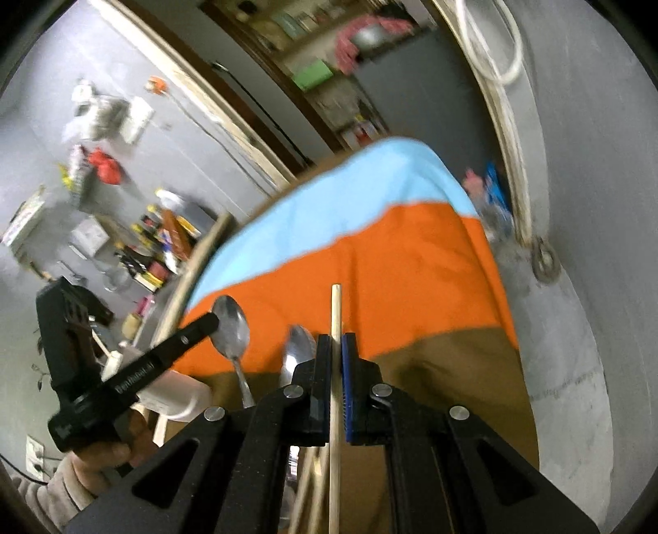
Operator: what depth is the metal spoon seen at <231, 325> at
Answer in a sentence.
Robot: The metal spoon seen at <231, 325> sits about 20.0 cm away.
Operator: Distance from the metal spoon seen at <231, 325> to the spot at pixel <311, 307>? Tell me briefly.
Robot: Around 9.0 cm, point to point.
Operator: So how far away from us is the spot at pixel <311, 307> in this picture? Answer in a sentence.
Robot: The depth is 26.2 cm.
Operator: Estimate the camera's range to the spot at pixel <328, 123>. Answer in a sentence.
Robot: It's 170.5 cm away.
